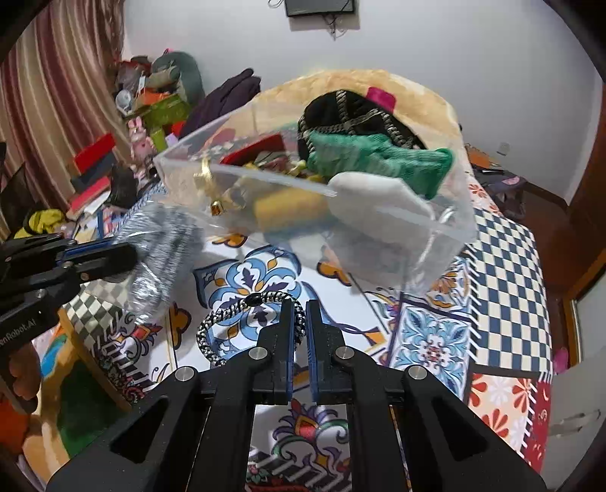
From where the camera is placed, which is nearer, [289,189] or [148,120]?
[289,189]

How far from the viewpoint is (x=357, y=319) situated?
153 millimetres

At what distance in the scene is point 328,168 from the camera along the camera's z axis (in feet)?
0.49

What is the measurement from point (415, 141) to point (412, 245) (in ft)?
0.44

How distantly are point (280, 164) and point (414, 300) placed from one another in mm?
149

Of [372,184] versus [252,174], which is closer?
[372,184]

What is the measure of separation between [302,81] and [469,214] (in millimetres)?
708

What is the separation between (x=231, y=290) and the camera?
0.17 m

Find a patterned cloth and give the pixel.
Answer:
(503, 272)

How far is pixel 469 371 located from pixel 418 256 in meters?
0.10

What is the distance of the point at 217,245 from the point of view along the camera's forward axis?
20.7cm

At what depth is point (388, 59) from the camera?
0.93m

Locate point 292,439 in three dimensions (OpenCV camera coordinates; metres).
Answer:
(-0.002, 0.109, 0.104)

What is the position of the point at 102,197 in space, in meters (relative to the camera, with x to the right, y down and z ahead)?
(-0.758, -0.212, 0.667)

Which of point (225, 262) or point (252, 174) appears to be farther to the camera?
point (225, 262)

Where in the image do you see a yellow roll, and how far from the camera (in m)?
[288, 204], 0.149 m

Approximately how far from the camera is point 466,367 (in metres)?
0.12

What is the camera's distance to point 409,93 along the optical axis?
1.668 feet

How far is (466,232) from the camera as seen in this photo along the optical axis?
10.4 centimetres
